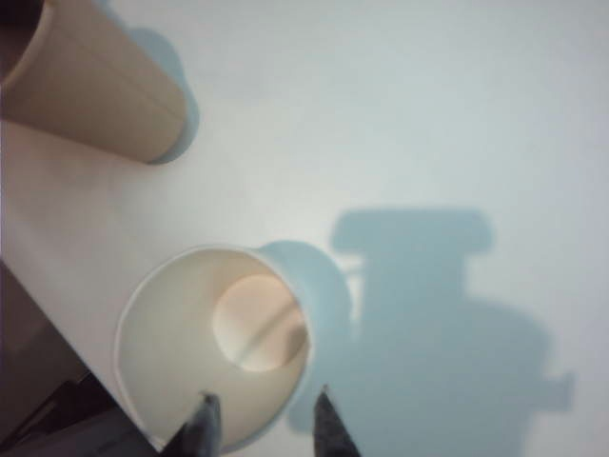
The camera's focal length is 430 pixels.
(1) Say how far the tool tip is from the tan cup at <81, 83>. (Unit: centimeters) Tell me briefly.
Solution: Something like 14.2cm.
